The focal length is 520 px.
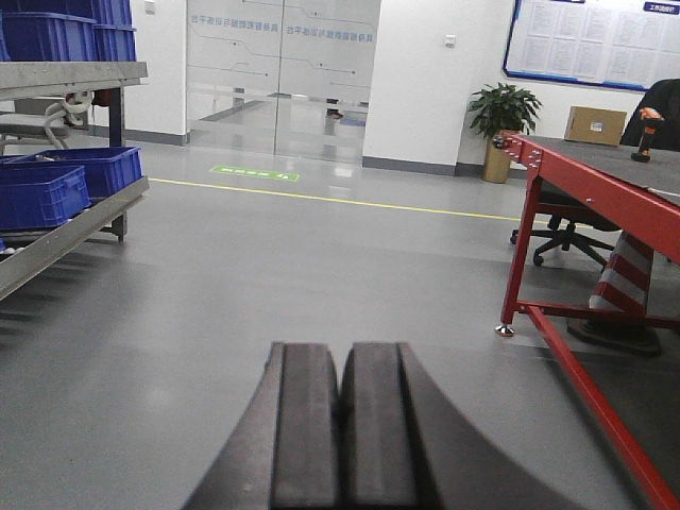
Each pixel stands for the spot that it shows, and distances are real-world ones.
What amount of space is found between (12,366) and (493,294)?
79.07 inches

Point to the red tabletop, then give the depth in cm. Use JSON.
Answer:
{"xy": [605, 169], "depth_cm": 158.5}

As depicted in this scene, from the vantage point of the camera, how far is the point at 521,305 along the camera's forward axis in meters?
2.187

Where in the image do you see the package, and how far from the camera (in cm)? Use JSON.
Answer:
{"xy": [594, 123], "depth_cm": 240.6}

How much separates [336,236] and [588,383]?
1.777m

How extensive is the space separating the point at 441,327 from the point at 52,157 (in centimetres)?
193.3

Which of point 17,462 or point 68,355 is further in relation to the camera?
point 68,355

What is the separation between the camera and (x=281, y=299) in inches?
90.71

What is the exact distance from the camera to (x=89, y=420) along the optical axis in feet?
4.828

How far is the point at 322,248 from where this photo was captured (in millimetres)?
2965

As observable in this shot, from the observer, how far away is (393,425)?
0.089 meters

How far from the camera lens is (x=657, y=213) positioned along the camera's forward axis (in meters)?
1.169

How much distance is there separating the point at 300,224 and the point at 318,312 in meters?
1.210

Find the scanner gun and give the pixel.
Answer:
(646, 119)

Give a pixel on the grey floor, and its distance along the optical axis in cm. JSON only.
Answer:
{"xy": [266, 267], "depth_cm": 261.9}

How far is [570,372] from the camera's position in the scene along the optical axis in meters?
1.742

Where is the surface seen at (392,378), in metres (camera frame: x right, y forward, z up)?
(0.009, 0.098, -0.026)

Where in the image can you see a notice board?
(590, 41)

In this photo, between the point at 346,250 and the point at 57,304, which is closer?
the point at 57,304

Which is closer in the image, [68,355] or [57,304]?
[68,355]

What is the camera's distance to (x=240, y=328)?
2.023 m

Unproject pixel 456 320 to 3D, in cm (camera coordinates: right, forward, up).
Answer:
(49.1, 227.9, -35.5)

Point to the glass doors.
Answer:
(282, 64)
